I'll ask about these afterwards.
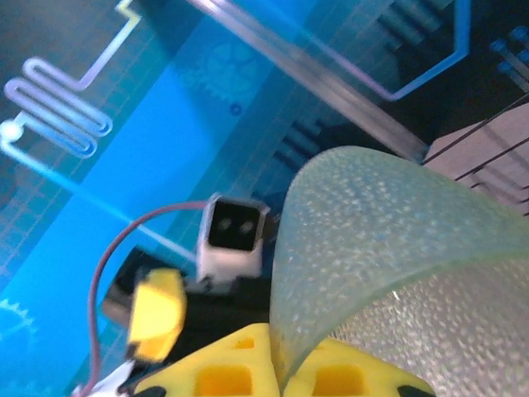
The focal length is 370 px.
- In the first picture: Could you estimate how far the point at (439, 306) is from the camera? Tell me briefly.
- 0.123m from the camera.
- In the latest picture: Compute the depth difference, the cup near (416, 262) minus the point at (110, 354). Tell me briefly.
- Roughly -0.629m.
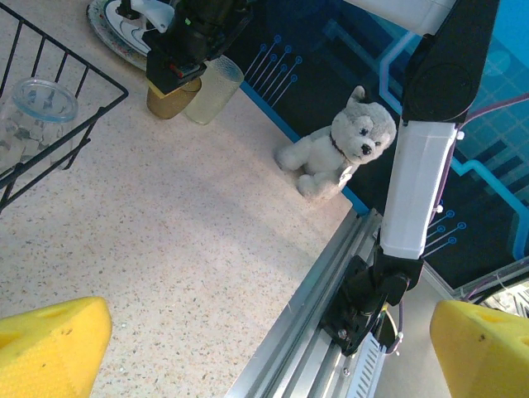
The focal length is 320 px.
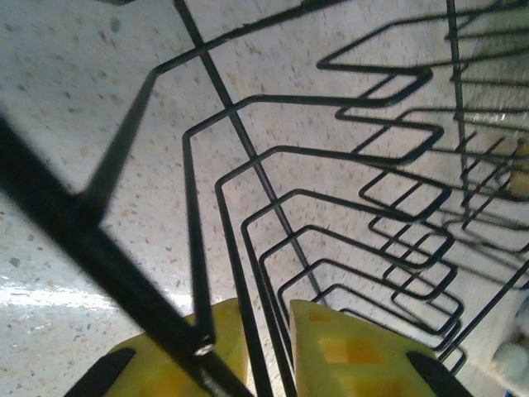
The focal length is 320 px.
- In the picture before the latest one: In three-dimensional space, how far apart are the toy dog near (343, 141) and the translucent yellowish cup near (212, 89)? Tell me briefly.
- Estimated: 0.249m.
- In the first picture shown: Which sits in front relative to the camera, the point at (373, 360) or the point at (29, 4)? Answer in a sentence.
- The point at (373, 360) is closer to the camera.
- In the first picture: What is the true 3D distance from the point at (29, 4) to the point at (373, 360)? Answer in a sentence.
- I'd say 0.927m.
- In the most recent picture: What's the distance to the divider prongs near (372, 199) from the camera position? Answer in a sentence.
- That's 0.233m.
